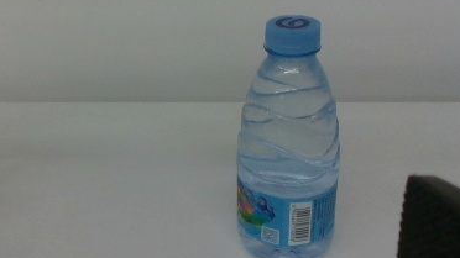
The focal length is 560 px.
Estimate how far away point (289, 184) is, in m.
0.34
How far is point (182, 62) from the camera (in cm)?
65.7
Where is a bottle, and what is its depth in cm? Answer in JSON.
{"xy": [288, 138], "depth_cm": 33.3}
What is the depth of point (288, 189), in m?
0.34
